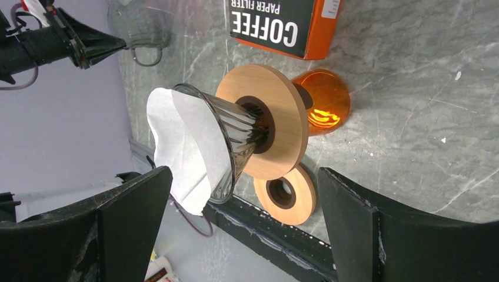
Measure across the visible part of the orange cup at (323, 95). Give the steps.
Real size ≈ 8.3 cm
Opposite edges: (315, 69), (335, 129)
Size in the image = √((335 − 315)² + (129 − 69)²) = 63 px
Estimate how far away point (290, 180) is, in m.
0.401
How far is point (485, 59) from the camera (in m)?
0.234
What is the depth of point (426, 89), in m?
0.270
